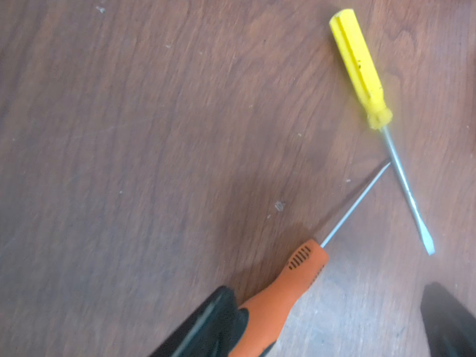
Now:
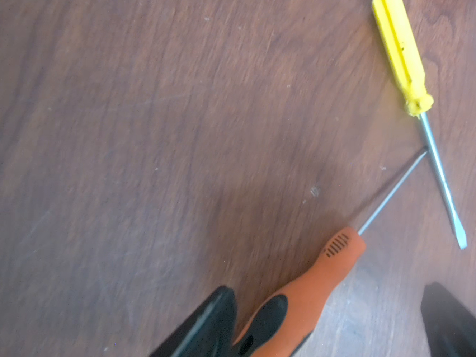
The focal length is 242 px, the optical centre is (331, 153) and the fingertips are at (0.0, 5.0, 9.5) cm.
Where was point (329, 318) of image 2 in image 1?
[297, 329]
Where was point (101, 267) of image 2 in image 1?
[67, 288]
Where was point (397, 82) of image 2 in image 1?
[358, 97]
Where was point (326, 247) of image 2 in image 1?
[290, 260]
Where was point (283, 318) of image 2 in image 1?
[244, 331]
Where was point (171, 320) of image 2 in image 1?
[138, 336]
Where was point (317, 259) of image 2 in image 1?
[281, 272]
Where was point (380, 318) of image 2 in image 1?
[348, 326]
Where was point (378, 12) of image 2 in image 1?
[335, 32]
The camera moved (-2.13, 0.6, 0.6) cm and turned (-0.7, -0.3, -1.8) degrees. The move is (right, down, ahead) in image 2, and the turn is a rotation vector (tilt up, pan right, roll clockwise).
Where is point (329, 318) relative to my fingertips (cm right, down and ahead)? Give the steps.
In image 1: (297, 329)
Lens distortion: small
With the camera's turn undone = (297, 329) rotated by (0.7, 0.3, 1.8) degrees = (293, 323)
Parallax in x = 293 - 329 = -36 px
Pixels from centre = 293 - 331 = -38 px
Depth = (focal length * move right - pixels from centre * move ahead) / parallax = (242 * (-2.13) - (-38) * 0.6) / (-36) = (-515.46 - (-22.8)) / (-36) = -492.66 / (-36) = 13.7 cm
Right of the camera ~ -0.1 cm
Down from the camera ~ 8.8 cm
Offset = (right, down, depth) - fingertips = (-0.1, 8.8, 13.7) - (0.0, 5.0, 9.5) = (-0.1, 3.8, 4.2) cm
Would closing now pinch that exact spot? no
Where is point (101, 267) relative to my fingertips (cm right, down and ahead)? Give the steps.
In image 1: (67, 288)
Lens distortion: small
With the camera's turn undone = (67, 288) rotated by (0.7, 0.3, 1.8) degrees = (67, 275)
Parallax in x = 67 - 101 = -34 px
Pixels from centre = 67 - 331 = -264 px
Depth = (focal length * move right - pixels from centre * move ahead) / parallax = (242 * (-2.13) - (-264) * 0.6) / (-34) = (-515.46 - (-158.4)) / (-34) = -357.06 / (-34) = 10.5 cm
Right of the camera ~ -10.0 cm
Down from the camera ~ 4.6 cm
Offset = (right, down, depth) - fingertips = (-10.0, 4.6, 10.5) - (0.0, 5.0, 9.5) = (-10.0, -0.4, 1.0) cm
Would closing now pinch that exact spot? no
